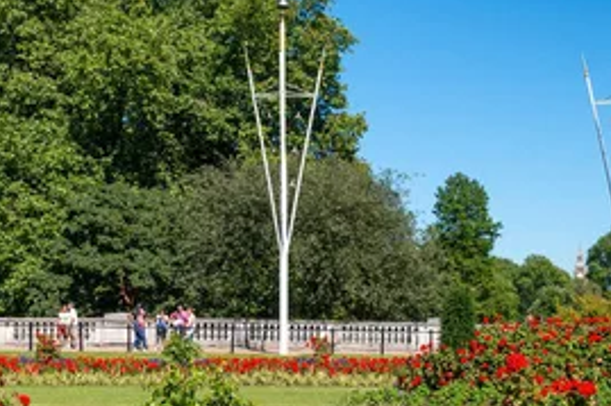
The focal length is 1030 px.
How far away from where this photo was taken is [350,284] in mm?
34025

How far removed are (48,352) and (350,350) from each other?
11306 millimetres

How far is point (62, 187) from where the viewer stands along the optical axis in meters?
37.9

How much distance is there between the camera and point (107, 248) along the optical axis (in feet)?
123

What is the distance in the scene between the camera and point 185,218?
121ft

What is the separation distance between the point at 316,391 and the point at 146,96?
877 inches

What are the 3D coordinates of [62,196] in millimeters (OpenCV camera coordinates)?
(-8745, -199, 38120)

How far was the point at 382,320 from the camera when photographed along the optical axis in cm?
3375

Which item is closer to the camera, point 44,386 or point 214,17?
point 44,386

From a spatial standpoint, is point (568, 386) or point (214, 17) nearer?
point (568, 386)

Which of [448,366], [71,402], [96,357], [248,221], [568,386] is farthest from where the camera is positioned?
[248,221]

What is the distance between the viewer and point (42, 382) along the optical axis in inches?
767

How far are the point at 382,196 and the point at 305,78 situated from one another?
5921 millimetres

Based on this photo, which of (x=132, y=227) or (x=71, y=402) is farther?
(x=132, y=227)

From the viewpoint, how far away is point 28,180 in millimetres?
38312

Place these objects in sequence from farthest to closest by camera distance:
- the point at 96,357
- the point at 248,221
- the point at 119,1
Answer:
the point at 119,1, the point at 248,221, the point at 96,357

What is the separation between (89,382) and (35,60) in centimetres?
2292

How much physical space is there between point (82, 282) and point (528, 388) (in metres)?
33.6

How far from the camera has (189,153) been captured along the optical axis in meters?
41.9

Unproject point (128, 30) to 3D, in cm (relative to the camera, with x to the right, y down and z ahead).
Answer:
(-641, -622, 3889)

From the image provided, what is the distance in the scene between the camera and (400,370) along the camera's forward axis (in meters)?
14.8

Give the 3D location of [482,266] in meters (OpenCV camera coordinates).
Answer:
(12.21, 4.37, 70.63)

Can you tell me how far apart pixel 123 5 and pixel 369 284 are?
632 inches
